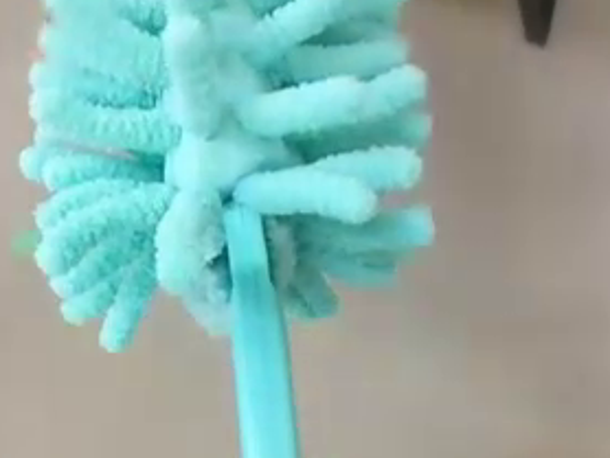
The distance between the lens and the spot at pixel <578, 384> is 39.0 cm.
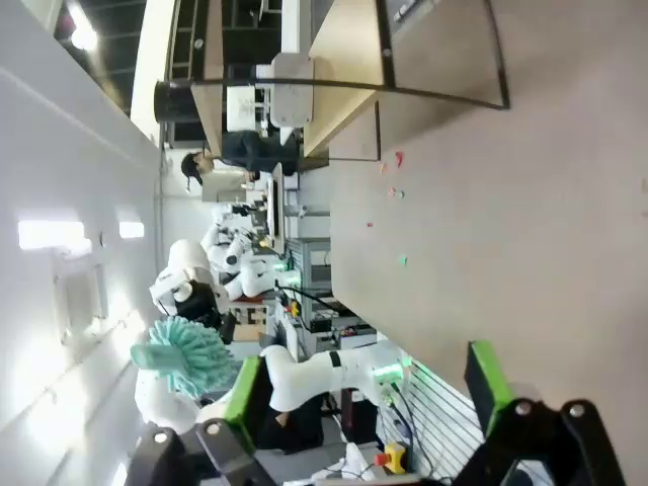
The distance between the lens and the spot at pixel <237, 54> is 625.3 cm.
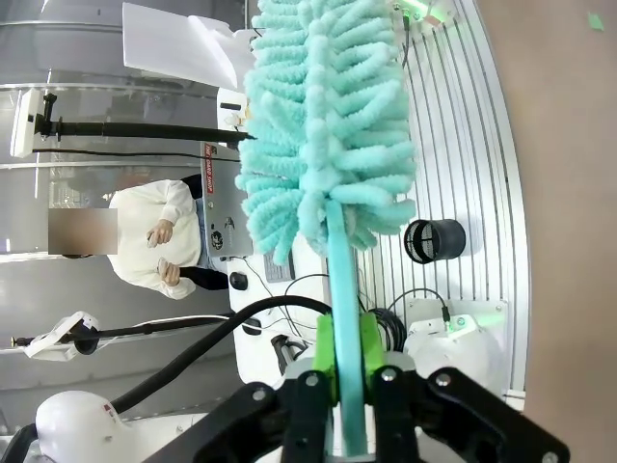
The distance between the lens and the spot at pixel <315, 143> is 13.4 cm.
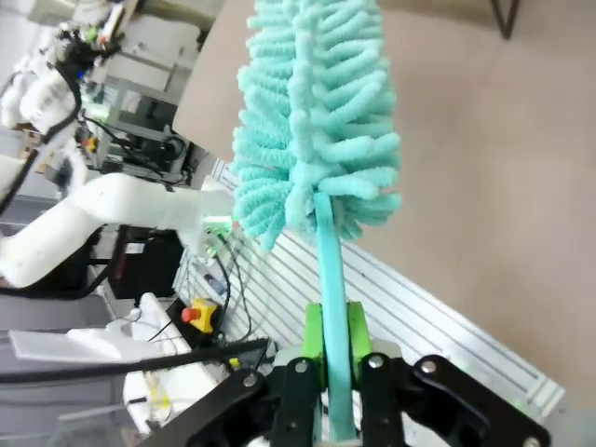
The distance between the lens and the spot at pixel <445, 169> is 41.4 cm.
